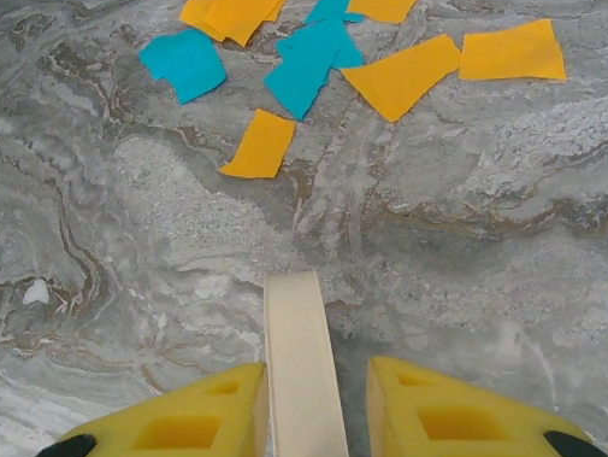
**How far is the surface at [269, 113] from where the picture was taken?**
~0.331 m.

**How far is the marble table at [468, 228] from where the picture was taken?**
~0.262 m.

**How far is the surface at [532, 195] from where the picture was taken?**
~0.259 m.

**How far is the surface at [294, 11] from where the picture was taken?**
~0.368 m.

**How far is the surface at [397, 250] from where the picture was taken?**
~0.269 m.

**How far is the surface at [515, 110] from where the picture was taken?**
~0.281 m.

